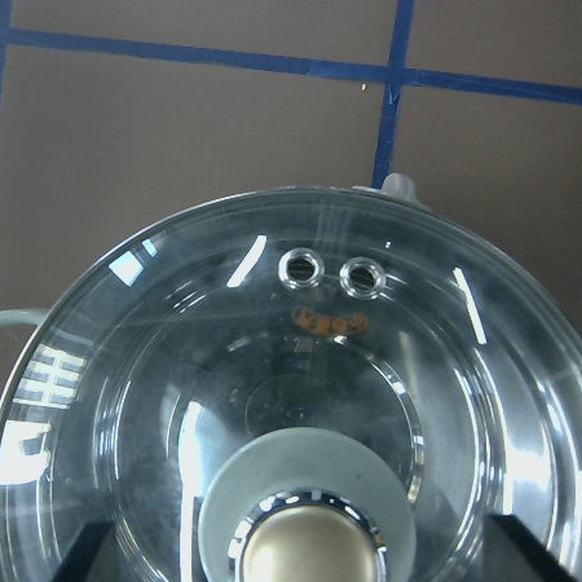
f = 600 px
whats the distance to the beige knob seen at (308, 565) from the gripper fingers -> approximately 0.9 centimeters
